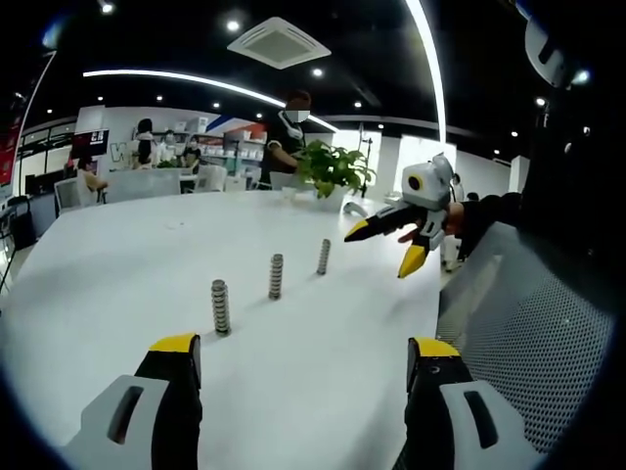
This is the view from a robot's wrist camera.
Input: please estimate depth for point (341,281)
Roughly is fine.
Output: 323 millimeters.
Input: Which of point (367,212) or point (191,117) is the shorter distance from the camera?
Output: Point (367,212).
Input: Is point (165,216) nearer than 700 millimeters to the camera or not?
Output: Yes.
